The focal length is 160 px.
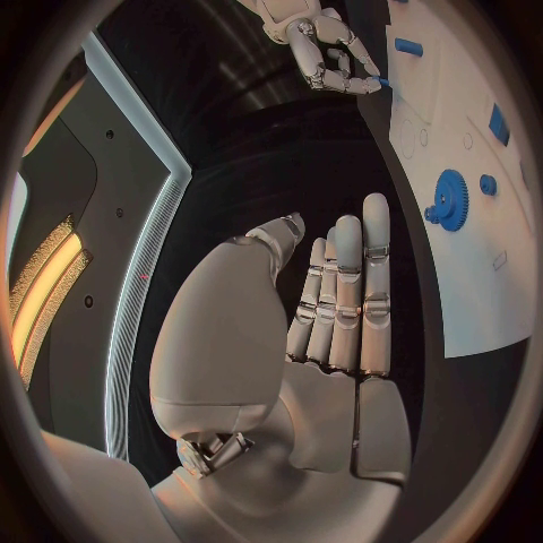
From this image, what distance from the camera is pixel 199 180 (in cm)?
131.3

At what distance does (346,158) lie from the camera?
0.81 metres

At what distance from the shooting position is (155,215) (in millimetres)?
1159

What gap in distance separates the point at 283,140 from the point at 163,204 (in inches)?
46.82

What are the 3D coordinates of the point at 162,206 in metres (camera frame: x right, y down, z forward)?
(-1.071, -0.513, 1.208)

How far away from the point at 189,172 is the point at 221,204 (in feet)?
2.42

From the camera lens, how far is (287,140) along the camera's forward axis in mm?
1010

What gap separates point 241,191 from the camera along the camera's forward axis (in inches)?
40.68

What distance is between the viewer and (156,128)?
913 mm

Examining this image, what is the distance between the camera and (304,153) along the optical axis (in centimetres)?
93.8

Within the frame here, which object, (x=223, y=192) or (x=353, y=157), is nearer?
(x=353, y=157)

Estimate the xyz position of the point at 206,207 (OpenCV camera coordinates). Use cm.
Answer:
(-53.8, -42.0, 112.9)

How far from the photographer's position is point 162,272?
3.598 ft

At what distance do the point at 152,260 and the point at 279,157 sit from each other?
127.1 cm

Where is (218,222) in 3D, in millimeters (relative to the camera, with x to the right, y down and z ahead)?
(-383, -284, 1020)

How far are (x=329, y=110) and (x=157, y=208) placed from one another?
165.3 cm

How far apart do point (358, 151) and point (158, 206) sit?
1.68 metres

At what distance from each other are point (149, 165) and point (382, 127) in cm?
175.2

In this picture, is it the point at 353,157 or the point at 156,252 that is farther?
the point at 156,252

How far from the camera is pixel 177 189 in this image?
131.9cm
